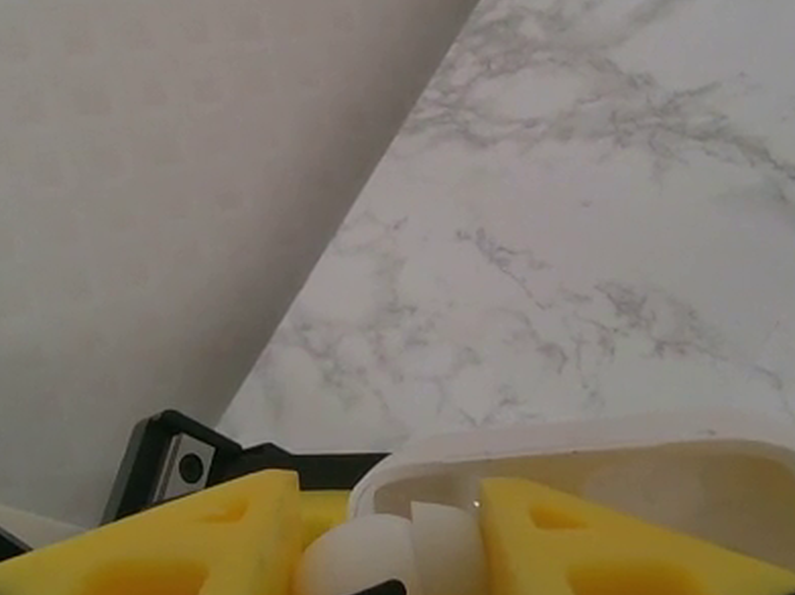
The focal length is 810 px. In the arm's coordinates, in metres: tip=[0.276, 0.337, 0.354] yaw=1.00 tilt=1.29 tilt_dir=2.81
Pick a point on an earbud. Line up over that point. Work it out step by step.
Earbud: at (389, 579)
Spot straight below the gripper: (389, 509)
Gap right in the image ≈ 0.003 m
Gap up in the image ≈ -0.010 m
Image right, in the arm's axes = (cos(yaw), sin(yaw)) = (cos(1.00), sin(1.00)) = (0.540, 0.841)
Image up, in the arm's axes = (-sin(yaw), cos(yaw)) = (-0.841, 0.540)
Move = gap right * image right + gap up * image up = 0.003 * (0.540, 0.841) + (-0.010) * (-0.841, 0.540) = (0.010, -0.003) m
Goal = tip + move = (0.276, 0.337) + (0.010, -0.003) = (0.286, 0.334) m
Distance to move = sqrt(0.010^2 + (-0.003)^2) = 0.010 m
Lined up before moving (within 0.02 m)? 0.010 < 0.02, so yes
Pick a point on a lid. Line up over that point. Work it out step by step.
Lid: at (737, 482)
Spot straight below the gripper: (389, 509)
Gap right in the image ≈ 0.033 m
Gap up in the image ≈ 0.002 m
Image right, in the arm's axes = (cos(yaw), sin(yaw)) = (cos(1.00), sin(1.00)) = (0.540, 0.841)
Image up, in the arm's axes = (-sin(yaw), cos(yaw)) = (-0.841, 0.540)
Move = gap right * image right + gap up * image up = 0.033 * (0.540, 0.841) + 0.002 * (-0.841, 0.540) = (0.016, 0.029) m
Goal = tip + move = (0.276, 0.337) + (0.016, 0.029) = (0.292, 0.366) m
Distance to move = sqrt(0.016^2 + 0.029^2) = 0.033 m
Lined up before moving (within 0.02 m)? 0.033 >= 0.02, so no
